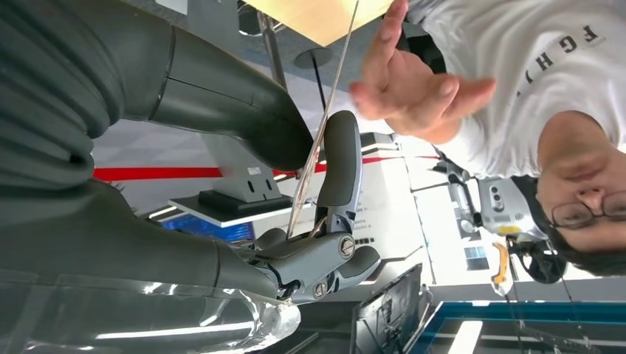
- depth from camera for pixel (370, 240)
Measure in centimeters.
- about 645.0 cm
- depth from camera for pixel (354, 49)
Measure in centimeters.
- about 264.0 cm
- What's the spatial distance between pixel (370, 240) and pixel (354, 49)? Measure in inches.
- about 177.5 in
